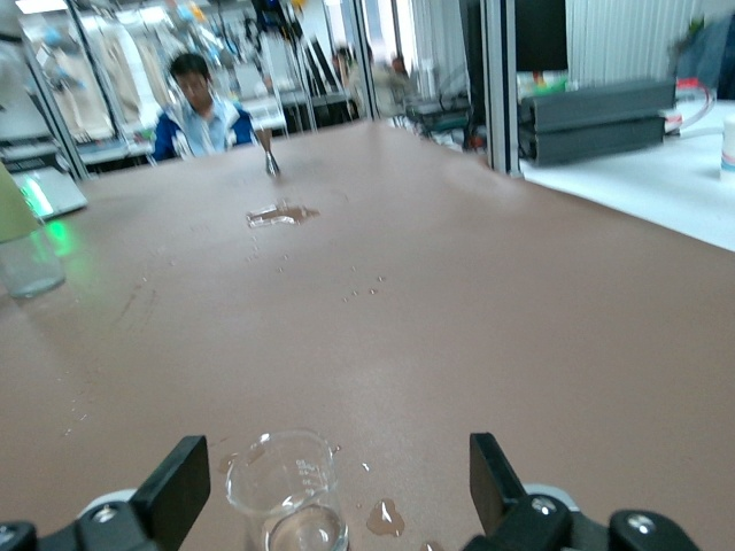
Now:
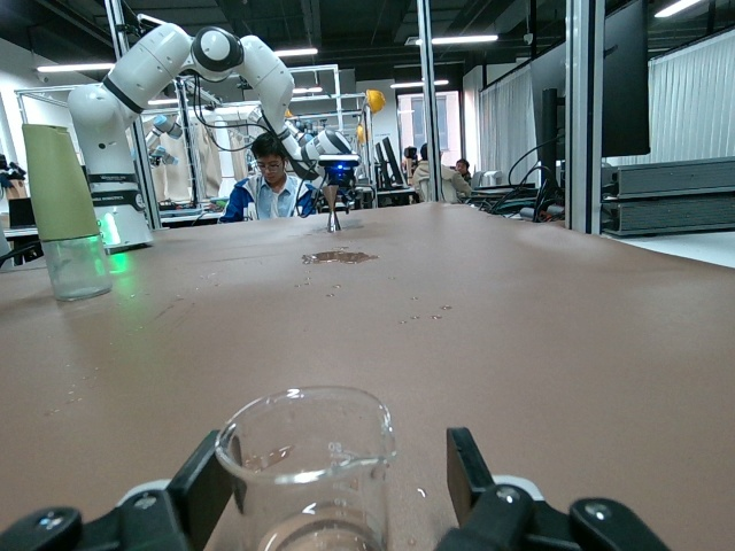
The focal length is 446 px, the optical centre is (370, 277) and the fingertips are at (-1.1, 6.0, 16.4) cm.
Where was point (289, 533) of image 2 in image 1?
[276, 522]
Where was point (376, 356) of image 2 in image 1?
[328, 343]
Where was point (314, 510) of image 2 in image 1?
[290, 501]
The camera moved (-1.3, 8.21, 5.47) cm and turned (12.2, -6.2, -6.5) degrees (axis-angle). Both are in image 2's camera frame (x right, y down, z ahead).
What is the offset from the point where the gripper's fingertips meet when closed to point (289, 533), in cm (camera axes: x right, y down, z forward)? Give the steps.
Same point in image 1: (276, 522)
Lens distortion: small
Without the rotation = (276, 522) rotated by (-12.2, 6.2, 6.5) degrees = (279, 644)
Disparity in y = 644 - 533 = 111 px
Pixels from centre = 644 - 277 = 367 px
Depth = (focal length × move down - pixels from centre × move ahead) / disparity = (446 × 8.21 - 367 × 5.47) / 111 = (3661.66 - 2007.49) / 111 = 1654.17 / 111 = 14.9 cm
Right of the camera = (x - centre x) × depth / focal length = (289 - 370) × 14.9 / 446 = -2.7 cm
Down from the camera = (y - centre y) × depth / focal length = (533 - 277) × 14.9 / 446 = 8.6 cm
From the fingertips = (right, down, depth) - fingertips = (-2.7, 8.6, 14.9) - (-1.1, 6.0, 16.4) = (-1.6, 2.6, -1.5) cm
Between the fingers? no
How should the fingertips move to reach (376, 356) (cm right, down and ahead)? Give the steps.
Same point in image 1: (328, 343)
Lens distortion: small
Without the rotation = (328, 343) rotated by (-12.2, 6.2, 6.5) degrees = (362, 441)
Disparity in y = 441 - 356 = 85 px
Pixels from centre = 441 - 277 = 164 px
Depth = (focal length × move down - pixels from centre × move ahead) / disparity = (446 × 8.21 - 164 × 5.47) / 85 = (3661.66 - 897.08) / 85 = 2764.58 / 85 = 32.5 cm
Right of the camera = (x - centre x) × depth / focal length = (376 - 370) × 32.5 / 446 = 0.4 cm
Down from the camera = (y - centre y) × depth / focal length = (356 - 277) × 32.5 / 446 = 5.8 cm
From the fingertips = (right, down, depth) - fingertips = (0.4, 5.8, 32.5) - (-1.1, 6.0, 16.4) = (1.5, -0.2, 16.1) cm
Between the fingers? no
